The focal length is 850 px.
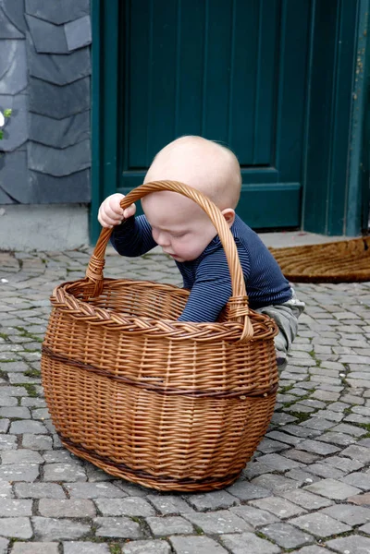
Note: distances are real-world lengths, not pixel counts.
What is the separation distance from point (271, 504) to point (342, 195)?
4.01 m

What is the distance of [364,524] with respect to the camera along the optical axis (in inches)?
92.4

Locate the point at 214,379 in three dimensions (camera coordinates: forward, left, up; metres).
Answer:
(2.36, -0.08, -0.28)

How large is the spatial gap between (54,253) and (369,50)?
261 centimetres

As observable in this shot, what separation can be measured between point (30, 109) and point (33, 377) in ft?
8.08

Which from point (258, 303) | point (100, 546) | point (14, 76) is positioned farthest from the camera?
point (14, 76)

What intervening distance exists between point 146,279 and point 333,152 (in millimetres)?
1991

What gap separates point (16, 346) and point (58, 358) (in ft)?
3.90

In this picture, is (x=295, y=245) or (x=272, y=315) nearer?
(x=272, y=315)

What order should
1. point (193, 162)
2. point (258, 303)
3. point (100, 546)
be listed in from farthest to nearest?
point (258, 303), point (193, 162), point (100, 546)

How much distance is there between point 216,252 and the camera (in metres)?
2.65

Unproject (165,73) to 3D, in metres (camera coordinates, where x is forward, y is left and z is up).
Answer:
(5.82, 0.14, 1.40)

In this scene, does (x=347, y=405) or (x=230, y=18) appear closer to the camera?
(x=347, y=405)

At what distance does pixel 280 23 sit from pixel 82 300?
3.83m

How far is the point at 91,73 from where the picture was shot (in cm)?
540

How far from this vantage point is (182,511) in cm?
237

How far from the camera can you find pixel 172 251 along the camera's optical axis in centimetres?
268

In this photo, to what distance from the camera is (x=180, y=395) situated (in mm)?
2346

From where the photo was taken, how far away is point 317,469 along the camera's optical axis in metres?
2.70

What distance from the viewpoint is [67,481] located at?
251 centimetres

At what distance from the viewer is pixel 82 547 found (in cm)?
213

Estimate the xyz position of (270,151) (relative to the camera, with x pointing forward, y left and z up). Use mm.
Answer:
(6258, -633, 927)

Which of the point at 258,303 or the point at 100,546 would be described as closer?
the point at 100,546
